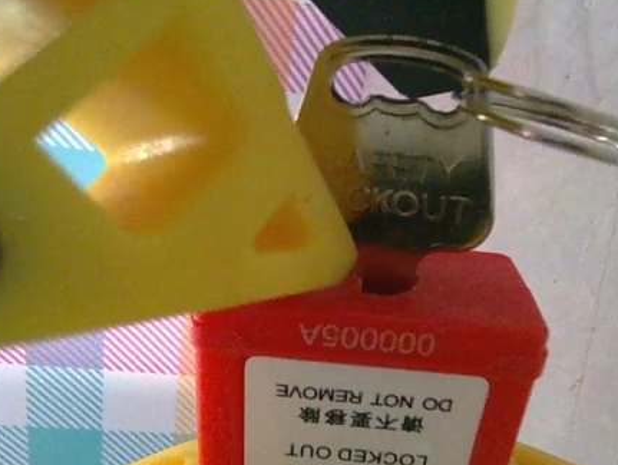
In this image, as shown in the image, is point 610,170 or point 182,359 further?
point 182,359

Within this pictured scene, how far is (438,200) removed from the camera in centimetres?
5.7

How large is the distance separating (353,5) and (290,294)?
3.9 cm

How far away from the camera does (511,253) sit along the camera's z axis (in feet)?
0.766

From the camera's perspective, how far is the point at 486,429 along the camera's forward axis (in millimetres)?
60

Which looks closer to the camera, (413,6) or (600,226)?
(413,6)

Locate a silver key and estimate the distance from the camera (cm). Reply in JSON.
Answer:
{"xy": [410, 187], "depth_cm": 5.7}

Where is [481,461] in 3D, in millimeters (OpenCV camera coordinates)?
(20, 26, 62)

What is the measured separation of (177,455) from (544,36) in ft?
0.714

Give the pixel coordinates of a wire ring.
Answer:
(562, 129)

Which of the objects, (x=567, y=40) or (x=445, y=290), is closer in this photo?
(x=445, y=290)

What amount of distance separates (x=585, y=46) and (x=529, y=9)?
54mm

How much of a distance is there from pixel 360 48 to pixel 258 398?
0.041 meters

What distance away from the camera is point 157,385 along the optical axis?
0.694 meters

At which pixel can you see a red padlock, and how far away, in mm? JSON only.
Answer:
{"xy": [369, 416], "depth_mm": 61}

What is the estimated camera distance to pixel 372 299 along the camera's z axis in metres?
0.060

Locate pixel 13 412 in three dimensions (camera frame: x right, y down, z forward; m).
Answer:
(-0.359, 0.220, 0.690)

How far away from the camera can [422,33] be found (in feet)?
0.235

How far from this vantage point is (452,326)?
56 millimetres

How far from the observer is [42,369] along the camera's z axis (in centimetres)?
67.5
